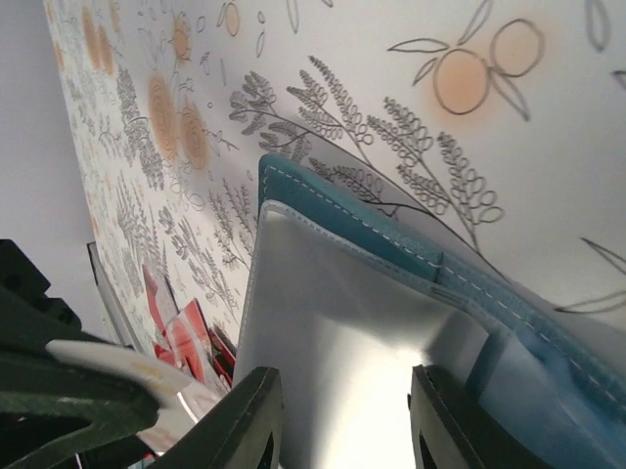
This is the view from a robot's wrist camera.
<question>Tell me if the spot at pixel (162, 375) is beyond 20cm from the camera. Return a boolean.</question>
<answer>False</answer>
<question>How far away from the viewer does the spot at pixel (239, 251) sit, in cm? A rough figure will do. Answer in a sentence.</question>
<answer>The camera is 17cm from the spot at pixel (239, 251).</answer>
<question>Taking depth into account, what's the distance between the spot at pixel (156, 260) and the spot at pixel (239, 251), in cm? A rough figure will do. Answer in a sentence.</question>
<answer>It comes to 15cm.</answer>
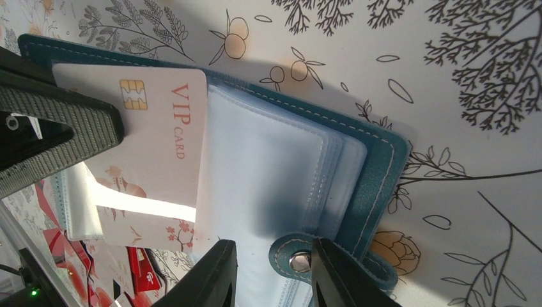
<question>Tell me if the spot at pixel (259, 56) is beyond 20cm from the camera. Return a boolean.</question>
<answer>False</answer>
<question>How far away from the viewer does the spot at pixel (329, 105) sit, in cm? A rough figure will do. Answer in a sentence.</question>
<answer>The camera is 9cm from the spot at pixel (329, 105).</answer>
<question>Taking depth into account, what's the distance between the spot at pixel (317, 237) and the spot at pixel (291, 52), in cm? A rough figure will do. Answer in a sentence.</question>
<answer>It comes to 6cm.</answer>
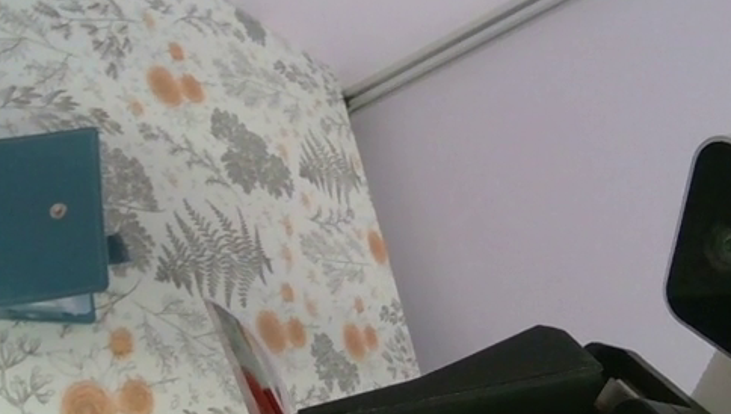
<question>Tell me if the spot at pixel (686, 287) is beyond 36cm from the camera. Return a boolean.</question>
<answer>False</answer>
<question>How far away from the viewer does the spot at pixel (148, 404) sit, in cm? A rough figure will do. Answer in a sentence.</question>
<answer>The camera is 42cm from the spot at pixel (148, 404).</answer>
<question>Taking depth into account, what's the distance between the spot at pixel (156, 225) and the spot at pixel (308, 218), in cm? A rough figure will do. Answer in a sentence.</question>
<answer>It comes to 24cm.</answer>
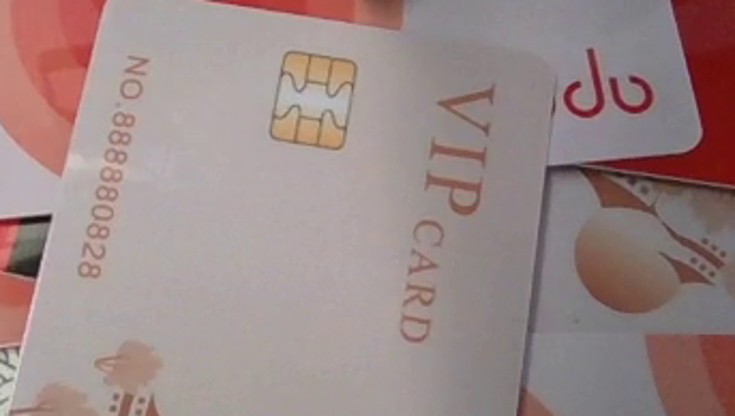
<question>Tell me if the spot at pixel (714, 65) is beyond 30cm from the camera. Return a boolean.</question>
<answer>False</answer>
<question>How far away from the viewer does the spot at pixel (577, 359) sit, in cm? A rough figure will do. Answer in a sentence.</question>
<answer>The camera is 11cm from the spot at pixel (577, 359).</answer>
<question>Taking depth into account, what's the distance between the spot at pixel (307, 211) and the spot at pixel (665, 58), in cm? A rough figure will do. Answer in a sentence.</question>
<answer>It comes to 5cm.</answer>
